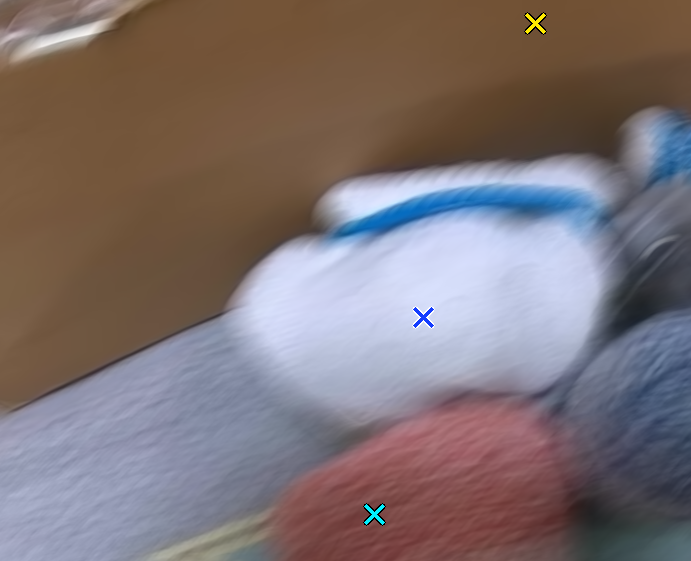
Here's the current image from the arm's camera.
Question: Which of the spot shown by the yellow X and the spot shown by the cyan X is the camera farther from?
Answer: spot shown by the yellow X

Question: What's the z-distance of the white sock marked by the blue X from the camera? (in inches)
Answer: 5

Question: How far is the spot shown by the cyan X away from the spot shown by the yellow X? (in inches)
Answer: 5

